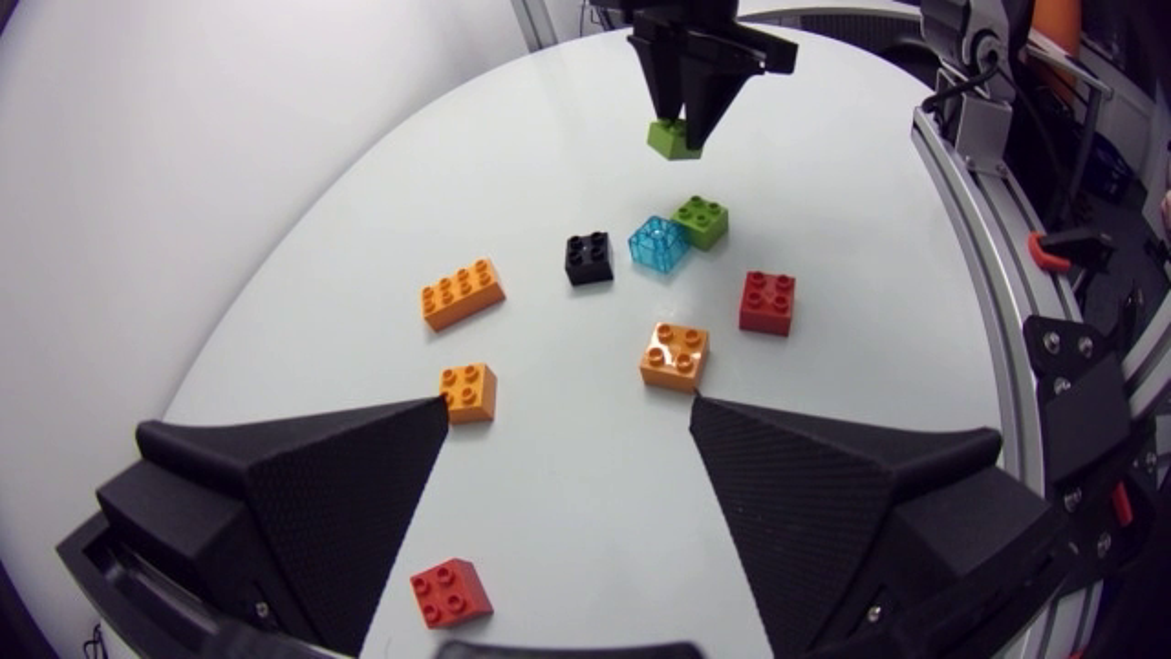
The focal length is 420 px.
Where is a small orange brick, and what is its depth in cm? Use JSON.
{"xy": [465, 383], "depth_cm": 24.7}
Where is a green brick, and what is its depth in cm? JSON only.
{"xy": [701, 216], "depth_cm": 27.8}
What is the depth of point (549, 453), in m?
0.221
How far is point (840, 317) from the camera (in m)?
0.215
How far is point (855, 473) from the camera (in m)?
0.046
